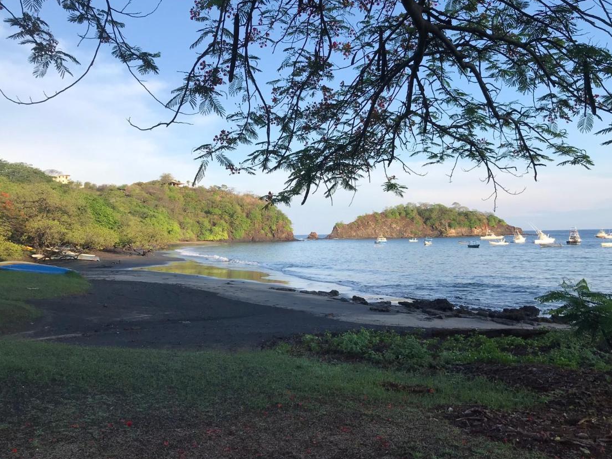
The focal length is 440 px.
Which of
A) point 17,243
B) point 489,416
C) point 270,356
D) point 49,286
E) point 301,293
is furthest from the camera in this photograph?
point 17,243

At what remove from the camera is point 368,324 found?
13.6 metres

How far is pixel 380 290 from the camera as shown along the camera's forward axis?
1077 inches

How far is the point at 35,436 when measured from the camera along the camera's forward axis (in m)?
3.85

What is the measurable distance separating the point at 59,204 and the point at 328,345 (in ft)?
106

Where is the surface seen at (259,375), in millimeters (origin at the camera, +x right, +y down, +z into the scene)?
(-657, 2047, 6100)

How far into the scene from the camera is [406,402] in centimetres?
509

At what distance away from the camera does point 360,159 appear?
5781 mm

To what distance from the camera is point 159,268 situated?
35.1 meters

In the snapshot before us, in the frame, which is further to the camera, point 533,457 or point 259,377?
point 259,377

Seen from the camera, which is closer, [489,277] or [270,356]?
[270,356]

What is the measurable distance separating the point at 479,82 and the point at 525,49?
0.50 m

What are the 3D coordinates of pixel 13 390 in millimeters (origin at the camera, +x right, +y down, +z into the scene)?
(-3346, 1834, 4919)

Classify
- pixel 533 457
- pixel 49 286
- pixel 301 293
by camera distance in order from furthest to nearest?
1. pixel 301 293
2. pixel 49 286
3. pixel 533 457

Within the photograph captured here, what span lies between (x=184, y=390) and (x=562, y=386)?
4759mm

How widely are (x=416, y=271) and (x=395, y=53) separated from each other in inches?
1381

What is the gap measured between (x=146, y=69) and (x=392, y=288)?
2546 centimetres

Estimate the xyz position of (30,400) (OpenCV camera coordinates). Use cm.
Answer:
(-299, 186, 467)

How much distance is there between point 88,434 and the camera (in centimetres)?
394

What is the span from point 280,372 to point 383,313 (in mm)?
10974

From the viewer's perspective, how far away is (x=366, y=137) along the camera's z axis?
5596mm

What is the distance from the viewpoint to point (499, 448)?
3.70m

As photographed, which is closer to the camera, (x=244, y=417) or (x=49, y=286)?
(x=244, y=417)
